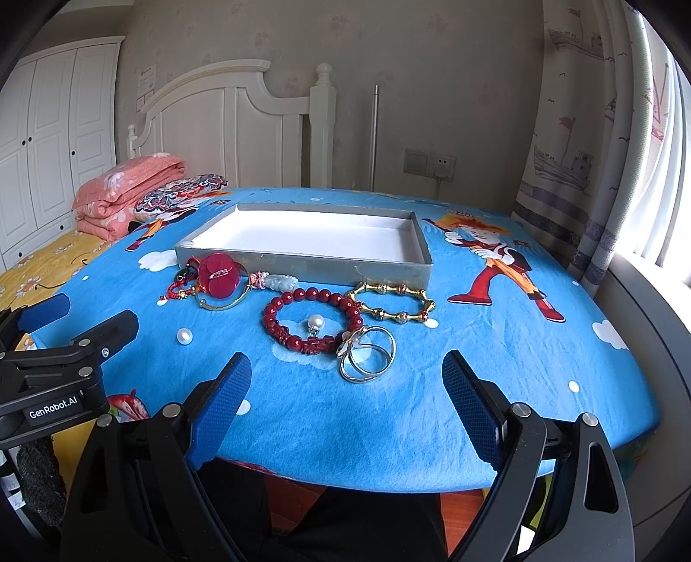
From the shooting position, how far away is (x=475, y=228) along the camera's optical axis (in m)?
0.452

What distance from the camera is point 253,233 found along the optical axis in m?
0.372

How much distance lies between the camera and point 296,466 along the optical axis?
0.121 metres

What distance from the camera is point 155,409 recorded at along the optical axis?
5.27 inches

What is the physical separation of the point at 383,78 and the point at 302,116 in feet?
1.069

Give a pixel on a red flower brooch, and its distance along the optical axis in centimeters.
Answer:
(217, 274), 23.7 centimeters

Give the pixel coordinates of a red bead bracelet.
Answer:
(312, 322)

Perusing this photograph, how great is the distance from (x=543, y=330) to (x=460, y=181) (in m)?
0.737

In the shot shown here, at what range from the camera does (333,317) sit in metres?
0.230

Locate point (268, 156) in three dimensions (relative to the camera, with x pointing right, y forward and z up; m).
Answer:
(-0.317, 0.948, 0.517)

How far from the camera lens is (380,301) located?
0.250m

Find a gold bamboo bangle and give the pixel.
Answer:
(395, 300)

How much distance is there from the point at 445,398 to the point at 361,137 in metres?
0.914

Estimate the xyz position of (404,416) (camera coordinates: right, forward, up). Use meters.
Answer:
(0.035, 0.151, -0.082)

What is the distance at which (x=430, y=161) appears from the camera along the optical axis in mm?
808

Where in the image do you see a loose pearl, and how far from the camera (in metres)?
(185, 336), 0.185 metres

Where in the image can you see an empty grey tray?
(302, 261)

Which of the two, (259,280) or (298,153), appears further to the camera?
(298,153)

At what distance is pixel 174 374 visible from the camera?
6.39 inches

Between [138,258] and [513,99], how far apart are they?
1071 millimetres

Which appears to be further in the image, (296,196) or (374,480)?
(296,196)

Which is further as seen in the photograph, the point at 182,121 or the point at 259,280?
the point at 182,121
